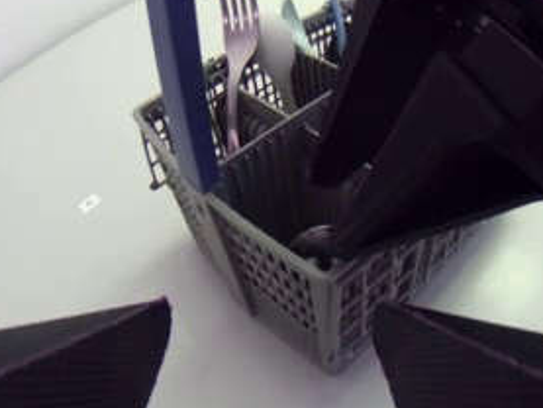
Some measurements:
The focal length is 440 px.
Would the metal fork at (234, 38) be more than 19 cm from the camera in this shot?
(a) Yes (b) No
a
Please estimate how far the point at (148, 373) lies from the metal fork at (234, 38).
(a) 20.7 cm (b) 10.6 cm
a
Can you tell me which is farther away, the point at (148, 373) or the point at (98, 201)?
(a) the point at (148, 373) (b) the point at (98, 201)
b
